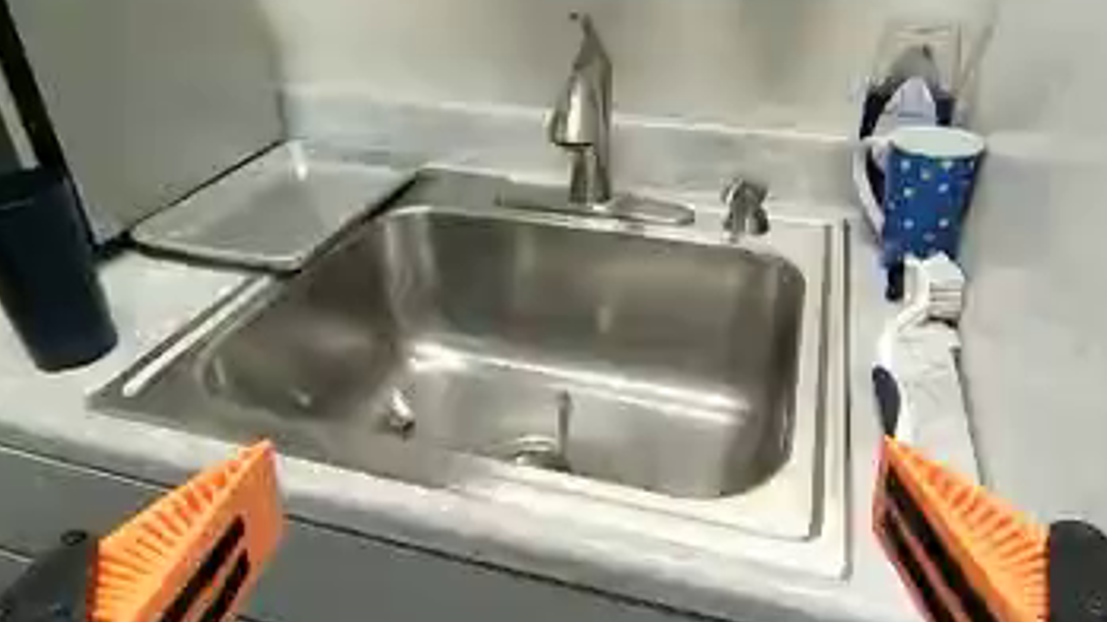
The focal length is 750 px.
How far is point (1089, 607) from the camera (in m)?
0.115
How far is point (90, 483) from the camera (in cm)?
62.1
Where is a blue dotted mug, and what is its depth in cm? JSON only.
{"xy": [924, 185], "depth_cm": 71.9}
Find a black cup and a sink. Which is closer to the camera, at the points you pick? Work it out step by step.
Black cup: pixel (36, 271), depth: about 60.7 cm
Sink: pixel (543, 347), depth: about 95.5 cm
Comparison: 60.7 < 95.5
Closer to the camera: black cup
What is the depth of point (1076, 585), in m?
0.120
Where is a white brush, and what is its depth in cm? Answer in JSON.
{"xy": [924, 334], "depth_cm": 67.8}
